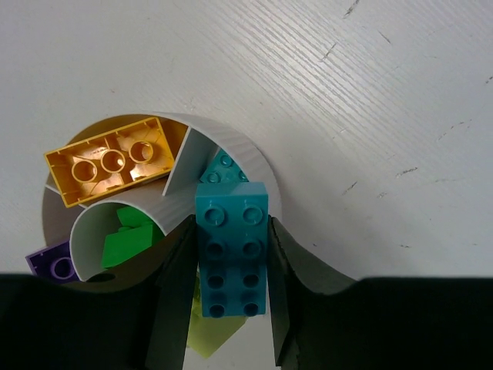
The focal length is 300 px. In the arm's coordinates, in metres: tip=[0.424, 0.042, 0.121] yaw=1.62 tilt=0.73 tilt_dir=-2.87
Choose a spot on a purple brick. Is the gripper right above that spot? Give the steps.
Purple brick: at (50, 262)
Going straight down, the gripper lands at: (233, 223)
Gap right in the image: about -0.114 m
Gap up in the image: about -0.032 m
Image right, in the arm's axes = (cos(yaw), sin(yaw)) = (cos(1.62), sin(1.62)) = (-0.049, 0.999)
Image up, in the arm's axes = (-sin(yaw), cos(yaw)) = (-0.999, -0.049)
Move = gap right * image right + gap up * image up = -0.114 * (-0.049, 0.999) + (-0.032) * (-0.999, -0.049) = (0.038, -0.112) m
Target = tip + move = (0.424, 0.042) + (0.038, -0.112) = (0.462, -0.070) m
Length of the move = sqrt(0.038^2 + (-0.112)^2) = 0.118 m
Lined up (within 0.02 m)? 0.118 >= 0.02, so no
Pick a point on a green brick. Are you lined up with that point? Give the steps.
Green brick: at (124, 244)
Going straight down, the gripper lands at: (233, 223)
Gap right in the image: about -0.062 m
Gap up in the image: about -0.016 m
Image right, in the arm's axes = (cos(yaw), sin(yaw)) = (cos(1.62), sin(1.62)) = (-0.049, 0.999)
Image up, in the arm's axes = (-sin(yaw), cos(yaw)) = (-0.999, -0.049)
Move = gap right * image right + gap up * image up = -0.062 * (-0.049, 0.999) + (-0.016) * (-0.999, -0.049) = (0.019, -0.061) m
Target = tip + move = (0.424, 0.042) + (0.019, -0.061) = (0.443, -0.019) m
Length of the move = sqrt(0.019^2 + (-0.061)^2) = 0.064 m
Lined up (within 0.02 m)? 0.064 >= 0.02, so no
